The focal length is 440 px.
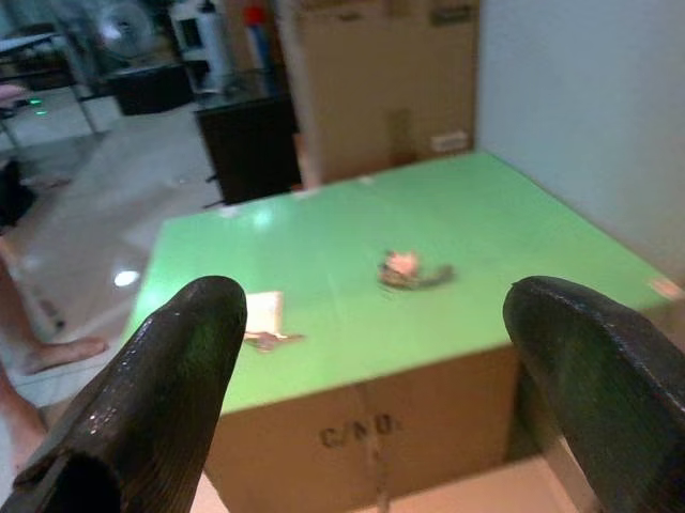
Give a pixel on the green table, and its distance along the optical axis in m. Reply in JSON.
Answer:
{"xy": [322, 267], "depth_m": 0.617}

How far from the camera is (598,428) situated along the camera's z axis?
7.3 centimetres

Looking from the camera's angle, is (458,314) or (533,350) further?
(458,314)

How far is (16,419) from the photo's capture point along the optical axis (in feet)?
3.44

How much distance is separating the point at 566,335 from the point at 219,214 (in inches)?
31.17

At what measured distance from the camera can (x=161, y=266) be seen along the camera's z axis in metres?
0.69

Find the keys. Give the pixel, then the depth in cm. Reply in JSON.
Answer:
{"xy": [412, 274], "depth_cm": 54.7}

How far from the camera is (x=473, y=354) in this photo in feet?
1.52

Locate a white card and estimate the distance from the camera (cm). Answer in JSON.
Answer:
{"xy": [260, 311], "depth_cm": 55.4}

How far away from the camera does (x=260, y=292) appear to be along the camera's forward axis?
1.942ft

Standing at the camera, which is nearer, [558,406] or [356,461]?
[558,406]

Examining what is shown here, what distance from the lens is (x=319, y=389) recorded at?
45.1 cm

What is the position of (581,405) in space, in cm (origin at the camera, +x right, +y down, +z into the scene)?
(4.3, 2.6, 7.7)

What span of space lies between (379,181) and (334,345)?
1.382 feet

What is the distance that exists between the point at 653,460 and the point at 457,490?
2.989 ft

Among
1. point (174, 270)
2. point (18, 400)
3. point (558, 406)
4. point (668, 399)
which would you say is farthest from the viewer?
point (18, 400)

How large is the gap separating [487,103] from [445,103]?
0.08 meters

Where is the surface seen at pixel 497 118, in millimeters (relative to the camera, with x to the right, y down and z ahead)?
(287, -269, 804)

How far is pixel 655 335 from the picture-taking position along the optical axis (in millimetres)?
69

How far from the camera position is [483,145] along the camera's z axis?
87.3 cm

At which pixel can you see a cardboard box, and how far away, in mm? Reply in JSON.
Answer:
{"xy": [364, 438], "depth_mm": 695}
